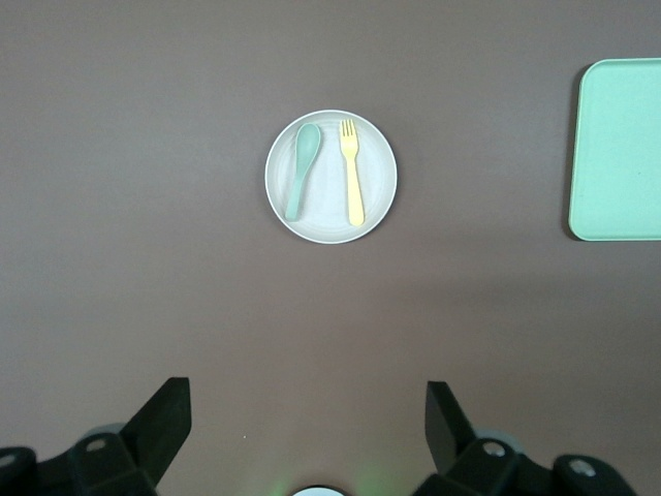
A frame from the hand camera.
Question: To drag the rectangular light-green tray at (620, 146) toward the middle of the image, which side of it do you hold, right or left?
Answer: left

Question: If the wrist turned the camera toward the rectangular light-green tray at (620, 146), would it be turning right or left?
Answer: right

